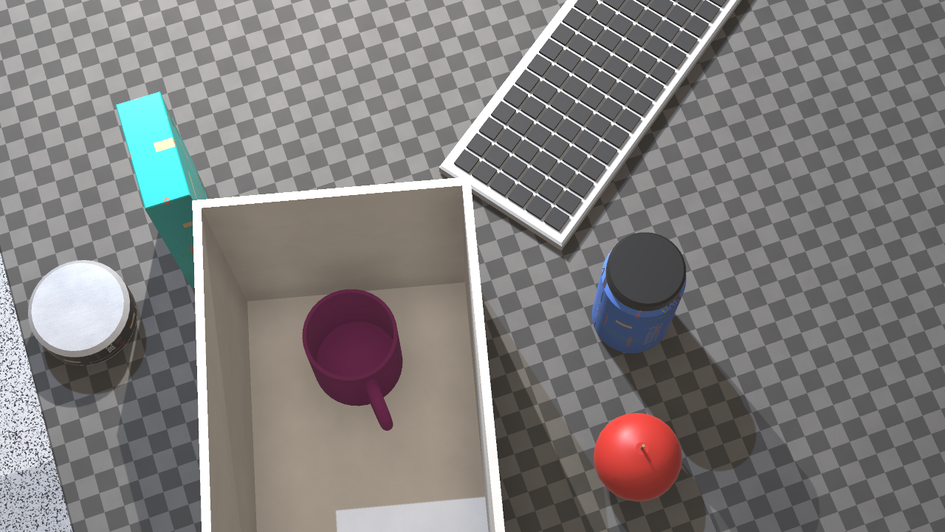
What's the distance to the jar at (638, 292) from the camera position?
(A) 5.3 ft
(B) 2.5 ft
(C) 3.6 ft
C
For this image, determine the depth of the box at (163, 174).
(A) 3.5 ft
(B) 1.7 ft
A
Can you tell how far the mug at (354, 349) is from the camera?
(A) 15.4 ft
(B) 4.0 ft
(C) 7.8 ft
B
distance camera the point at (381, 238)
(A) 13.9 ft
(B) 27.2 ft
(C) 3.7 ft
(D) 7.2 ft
C
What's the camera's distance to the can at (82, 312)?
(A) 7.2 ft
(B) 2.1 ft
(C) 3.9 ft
C
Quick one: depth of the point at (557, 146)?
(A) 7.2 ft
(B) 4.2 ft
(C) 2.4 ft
B
